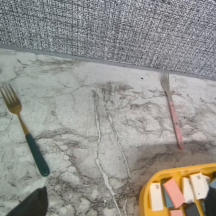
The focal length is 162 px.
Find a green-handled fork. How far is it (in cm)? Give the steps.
Position in the image: (26, 129)
Opposite edges: (3, 84), (48, 174)
Size in the image = sqrt((48 - 3)**2 + (174 - 84)**2) = 101 px
True size ~ 20.4 cm
Depth = focal length * true size / size in the image = 162 * 20.4 / 101 = 32.7 cm
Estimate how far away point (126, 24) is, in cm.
38.6
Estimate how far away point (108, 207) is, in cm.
29.0
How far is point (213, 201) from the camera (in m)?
0.08
